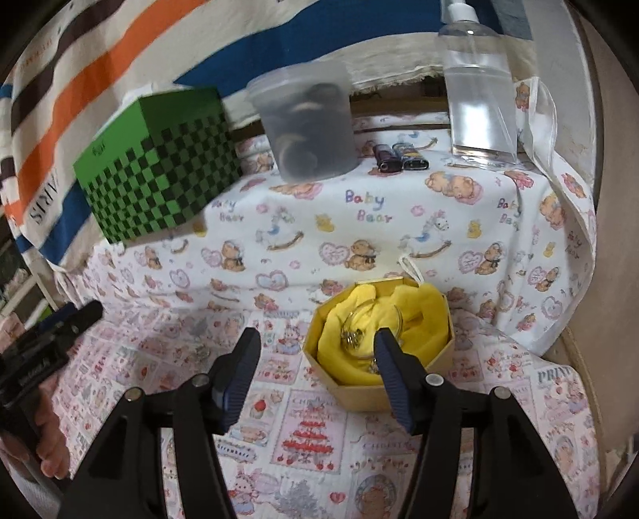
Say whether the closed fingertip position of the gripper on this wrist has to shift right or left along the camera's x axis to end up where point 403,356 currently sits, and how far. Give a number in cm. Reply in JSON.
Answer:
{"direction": "right", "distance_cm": 3.3}

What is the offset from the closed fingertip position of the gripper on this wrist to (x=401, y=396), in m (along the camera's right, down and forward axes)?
(0.028, 0.007, -0.057)

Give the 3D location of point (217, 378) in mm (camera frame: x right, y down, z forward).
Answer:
(-35, 38, 74)

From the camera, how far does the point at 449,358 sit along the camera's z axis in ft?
0.521

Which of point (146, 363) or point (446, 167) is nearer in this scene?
point (446, 167)

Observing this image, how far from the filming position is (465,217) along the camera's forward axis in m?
0.172

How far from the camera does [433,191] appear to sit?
168 mm

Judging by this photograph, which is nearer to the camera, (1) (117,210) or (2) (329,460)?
(2) (329,460)

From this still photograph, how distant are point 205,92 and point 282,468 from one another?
0.382 metres

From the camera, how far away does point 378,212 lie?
18.6 cm

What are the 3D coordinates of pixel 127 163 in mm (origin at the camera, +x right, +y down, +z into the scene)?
(-185, -103, 167)

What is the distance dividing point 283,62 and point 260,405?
0.359m

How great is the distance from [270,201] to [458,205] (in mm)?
158

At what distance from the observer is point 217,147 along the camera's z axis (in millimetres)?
245

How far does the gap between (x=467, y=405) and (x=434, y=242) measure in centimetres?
15.3

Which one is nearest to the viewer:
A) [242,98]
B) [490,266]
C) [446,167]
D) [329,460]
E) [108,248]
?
[329,460]

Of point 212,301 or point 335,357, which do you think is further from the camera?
point 212,301

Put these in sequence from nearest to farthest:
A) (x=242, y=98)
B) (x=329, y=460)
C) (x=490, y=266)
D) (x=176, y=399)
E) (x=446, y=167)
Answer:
(x=176, y=399) → (x=329, y=460) → (x=446, y=167) → (x=490, y=266) → (x=242, y=98)

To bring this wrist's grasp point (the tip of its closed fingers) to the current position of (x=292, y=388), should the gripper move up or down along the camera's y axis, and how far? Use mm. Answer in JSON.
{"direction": "down", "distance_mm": 72}

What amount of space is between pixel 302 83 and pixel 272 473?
303 millimetres

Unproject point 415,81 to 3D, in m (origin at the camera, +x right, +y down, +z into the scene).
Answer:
(0.096, -0.185, 0.173)

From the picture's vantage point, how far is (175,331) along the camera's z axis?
0.963 ft

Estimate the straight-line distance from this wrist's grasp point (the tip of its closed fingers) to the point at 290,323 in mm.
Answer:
146

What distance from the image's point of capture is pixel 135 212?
0.675 ft

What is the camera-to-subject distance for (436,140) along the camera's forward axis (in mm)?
229

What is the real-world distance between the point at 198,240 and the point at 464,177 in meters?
0.262

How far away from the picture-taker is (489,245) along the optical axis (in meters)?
0.186
